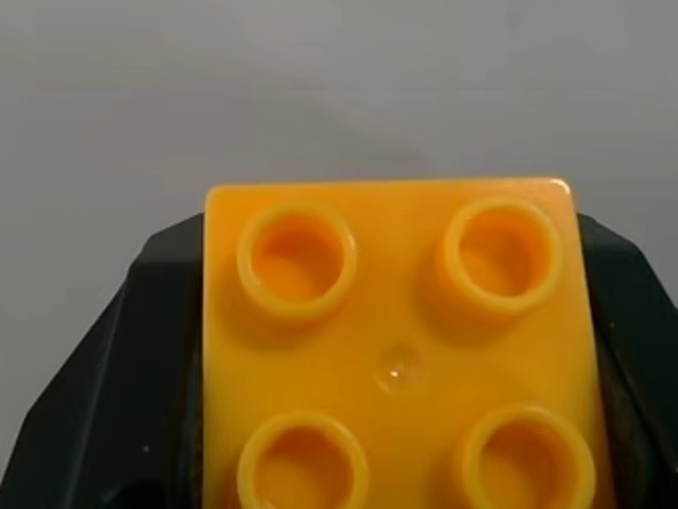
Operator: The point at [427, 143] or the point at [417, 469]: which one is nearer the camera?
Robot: The point at [417, 469]
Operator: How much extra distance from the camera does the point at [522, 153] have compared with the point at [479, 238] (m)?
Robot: ~0.05 m
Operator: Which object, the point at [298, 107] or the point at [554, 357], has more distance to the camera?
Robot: The point at [298, 107]
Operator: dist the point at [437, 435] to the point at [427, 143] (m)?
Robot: ~0.06 m
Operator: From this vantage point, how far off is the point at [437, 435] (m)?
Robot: ~0.07 m
